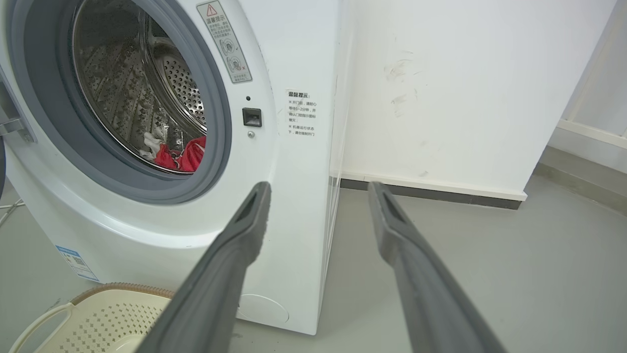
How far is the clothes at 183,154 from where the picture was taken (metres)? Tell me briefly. About 0.524 meters.
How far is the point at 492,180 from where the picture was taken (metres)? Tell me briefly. About 0.865 meters.
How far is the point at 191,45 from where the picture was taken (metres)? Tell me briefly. About 0.267 meters.
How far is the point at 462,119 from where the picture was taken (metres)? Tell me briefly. About 0.783 meters.
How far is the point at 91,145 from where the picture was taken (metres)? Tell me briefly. About 0.428 meters.
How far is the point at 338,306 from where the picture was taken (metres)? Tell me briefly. About 0.600 meters.
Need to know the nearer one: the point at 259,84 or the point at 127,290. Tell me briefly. The closer one is the point at 259,84.
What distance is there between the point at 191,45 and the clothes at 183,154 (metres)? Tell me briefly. Best guess: 0.309 meters.
